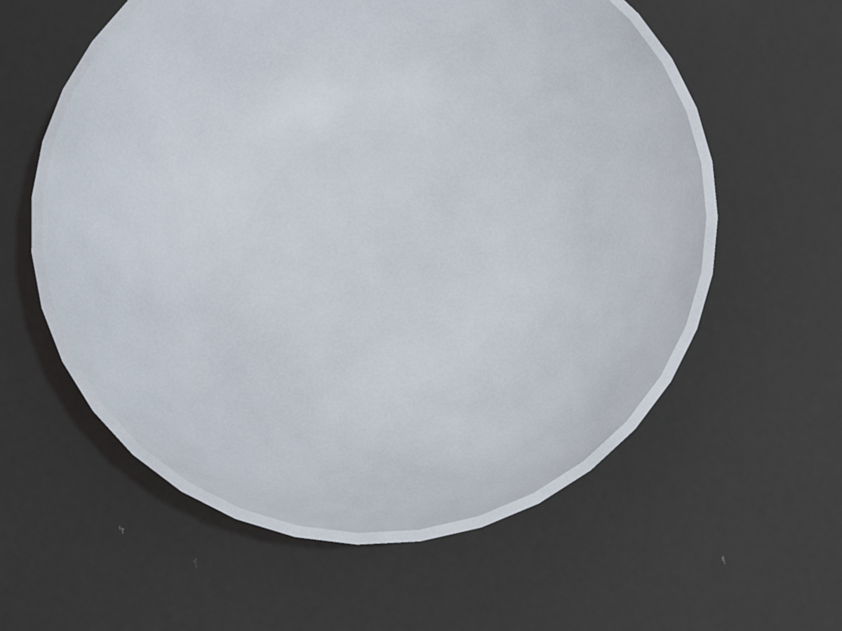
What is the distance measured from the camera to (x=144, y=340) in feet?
1.978

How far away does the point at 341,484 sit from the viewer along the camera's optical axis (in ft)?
1.930

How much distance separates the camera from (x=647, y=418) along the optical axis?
0.614 metres

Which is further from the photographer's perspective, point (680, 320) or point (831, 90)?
point (831, 90)

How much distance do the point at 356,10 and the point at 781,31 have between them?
0.423 feet

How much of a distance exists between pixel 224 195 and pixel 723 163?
0.484 feet

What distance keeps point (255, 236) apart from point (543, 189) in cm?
8.5

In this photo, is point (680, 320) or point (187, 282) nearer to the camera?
point (680, 320)

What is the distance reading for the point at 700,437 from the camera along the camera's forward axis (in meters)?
0.612

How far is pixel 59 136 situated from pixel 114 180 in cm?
2.4

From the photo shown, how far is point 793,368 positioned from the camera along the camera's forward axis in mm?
618

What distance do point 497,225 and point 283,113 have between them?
7.2 centimetres

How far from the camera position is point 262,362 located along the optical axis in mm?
616

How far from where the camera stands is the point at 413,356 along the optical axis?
0.616 metres

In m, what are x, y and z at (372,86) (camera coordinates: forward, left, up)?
(0.640, 0.014, 0.068)

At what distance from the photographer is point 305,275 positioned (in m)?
0.624

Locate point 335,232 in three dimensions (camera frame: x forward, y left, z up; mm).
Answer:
(628, 25, 24)

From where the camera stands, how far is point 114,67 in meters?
0.608

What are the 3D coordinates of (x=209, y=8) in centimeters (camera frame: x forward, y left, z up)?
(62.0, 6.1, 8.8)
